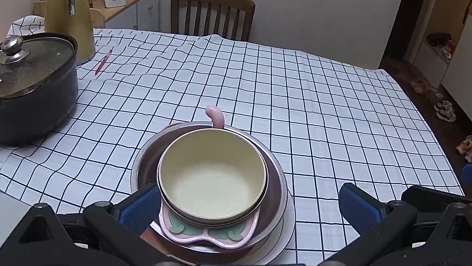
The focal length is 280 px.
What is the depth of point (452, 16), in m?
2.51
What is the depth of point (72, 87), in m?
0.46
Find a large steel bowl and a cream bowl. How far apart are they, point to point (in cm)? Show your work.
Large steel bowl: at (273, 205), depth ~ 31.2 cm
Cream bowl: at (212, 174), depth ~ 32.3 cm
Difference across the image ~ 7.8 cm
Depth difference = 32.3 - 31.2 = 1.1 cm
Total distance = sqrt(difference across the image**2 + depth difference**2) = sqrt(7.8**2 + 1.1**2) = 7.9 cm
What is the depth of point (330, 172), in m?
0.48
